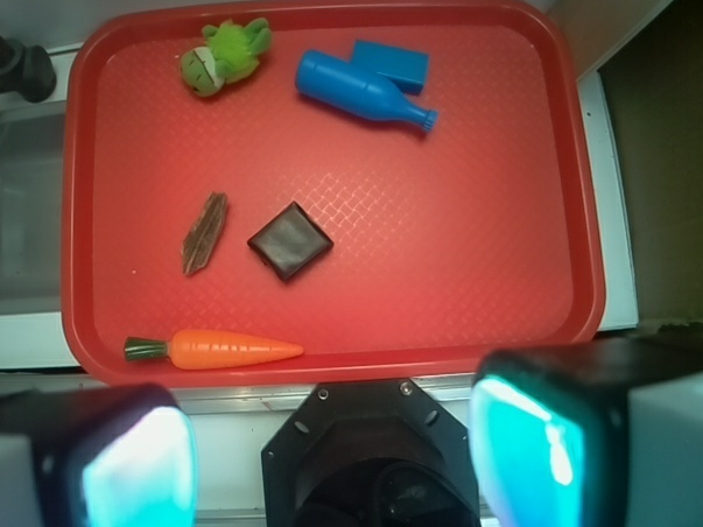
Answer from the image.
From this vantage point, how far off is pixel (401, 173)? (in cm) 30.9 centimetres
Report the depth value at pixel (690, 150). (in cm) 25.5 centimetres
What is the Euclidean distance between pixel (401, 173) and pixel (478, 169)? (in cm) 6.3 centimetres
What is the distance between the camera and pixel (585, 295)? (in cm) 30.0 centimetres
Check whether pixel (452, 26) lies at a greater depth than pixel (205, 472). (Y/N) Y
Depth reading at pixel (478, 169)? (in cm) 31.4 centimetres
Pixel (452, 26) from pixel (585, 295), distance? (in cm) 25.0 centimetres
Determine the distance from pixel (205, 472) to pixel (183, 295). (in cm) 13.4 centimetres
